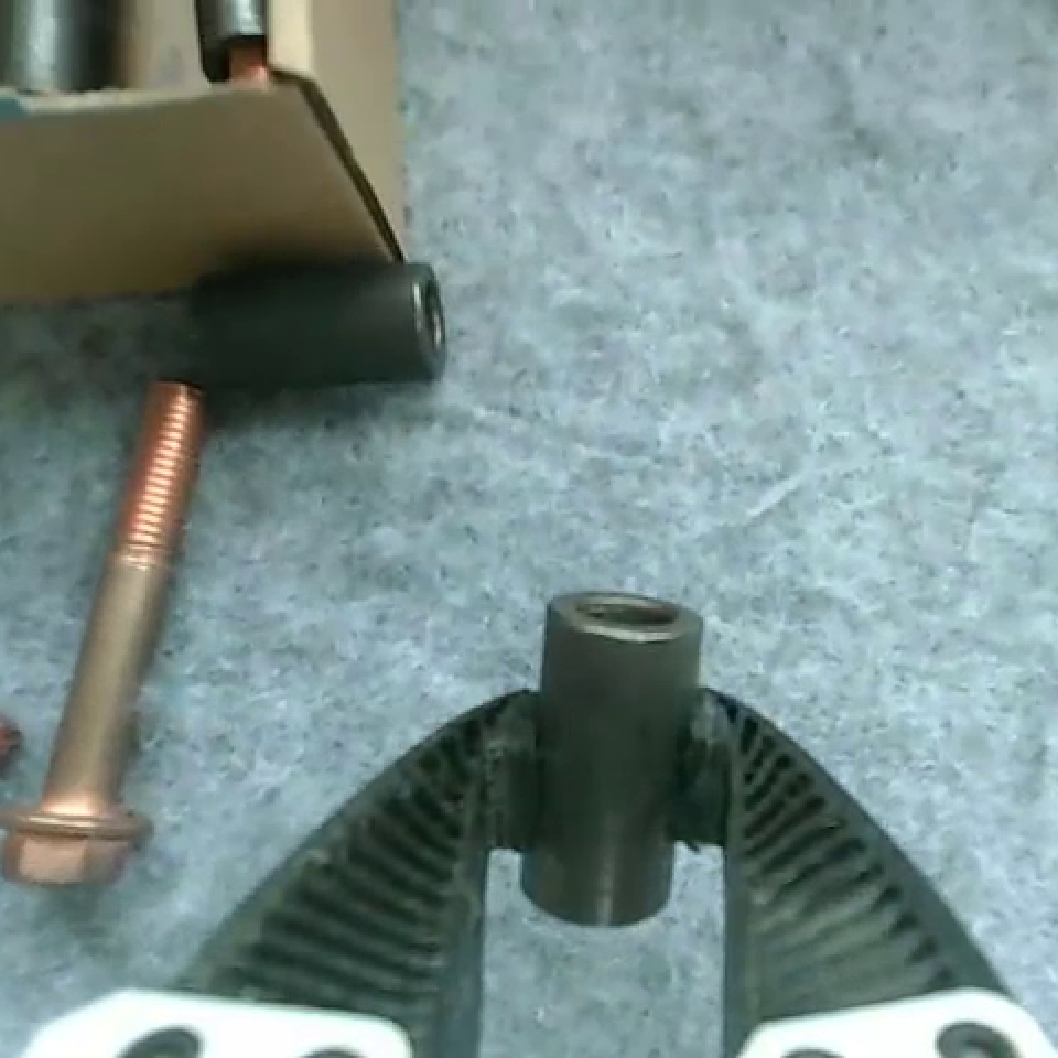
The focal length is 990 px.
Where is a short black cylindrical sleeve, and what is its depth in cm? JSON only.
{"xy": [607, 761], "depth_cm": 10.9}
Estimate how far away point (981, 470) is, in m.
0.16
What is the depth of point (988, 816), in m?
0.15
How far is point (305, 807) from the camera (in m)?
0.15
